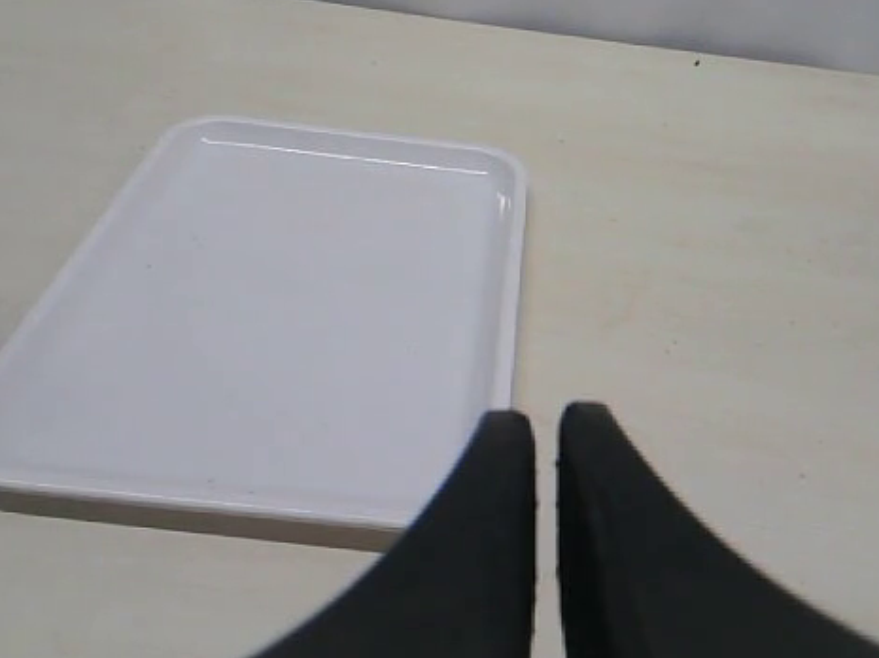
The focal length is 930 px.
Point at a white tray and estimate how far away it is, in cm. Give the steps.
Location: (276, 333)
Edge pixels: (44, 296), (512, 347)
Span in the image = sqrt((512 - 44)^2 + (347 - 296)^2) = 471 px
Real span ≈ 19.3 cm
Distance from the camera = focal length * real span / span in the image = 930 * 19.3 / 471 = 38.1 cm
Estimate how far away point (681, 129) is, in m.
0.570
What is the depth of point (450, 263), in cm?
44.0
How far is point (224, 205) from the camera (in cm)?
46.1
